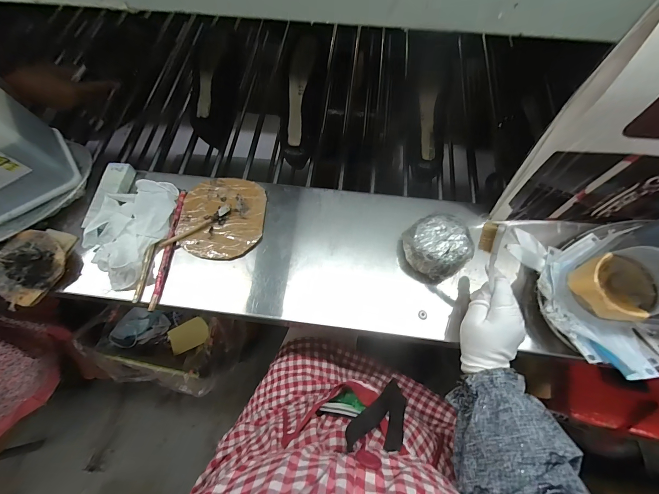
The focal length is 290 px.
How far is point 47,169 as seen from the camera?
1.752ft

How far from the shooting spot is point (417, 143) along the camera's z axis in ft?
1.856

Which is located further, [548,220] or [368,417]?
[548,220]

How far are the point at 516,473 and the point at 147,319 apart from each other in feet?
2.934

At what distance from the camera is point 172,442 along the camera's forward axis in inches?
39.55

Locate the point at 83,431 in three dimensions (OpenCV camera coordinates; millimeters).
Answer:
(-897, 673, 1070)

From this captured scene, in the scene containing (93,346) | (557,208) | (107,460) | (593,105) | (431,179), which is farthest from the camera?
(107,460)

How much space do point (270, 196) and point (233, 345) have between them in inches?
20.00

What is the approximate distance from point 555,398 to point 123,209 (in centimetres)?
93.5

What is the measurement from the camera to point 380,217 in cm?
51.7

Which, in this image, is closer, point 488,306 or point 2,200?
point 488,306

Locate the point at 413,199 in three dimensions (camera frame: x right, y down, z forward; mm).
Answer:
(154, -87, 538)

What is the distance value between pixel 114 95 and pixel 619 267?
3.451 feet

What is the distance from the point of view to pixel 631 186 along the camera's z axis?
417 millimetres

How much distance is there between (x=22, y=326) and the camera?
0.756m

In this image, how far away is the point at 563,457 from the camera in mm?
297

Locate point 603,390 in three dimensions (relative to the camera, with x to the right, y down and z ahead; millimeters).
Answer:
(549, 288, 588)

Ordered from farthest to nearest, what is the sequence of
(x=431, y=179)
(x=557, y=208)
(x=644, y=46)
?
(x=431, y=179)
(x=557, y=208)
(x=644, y=46)

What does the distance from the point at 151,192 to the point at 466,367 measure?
0.565m

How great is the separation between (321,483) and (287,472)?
0.089ft

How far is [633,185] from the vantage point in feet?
1.367

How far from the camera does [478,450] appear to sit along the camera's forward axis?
326mm

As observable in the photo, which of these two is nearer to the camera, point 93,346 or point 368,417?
point 368,417
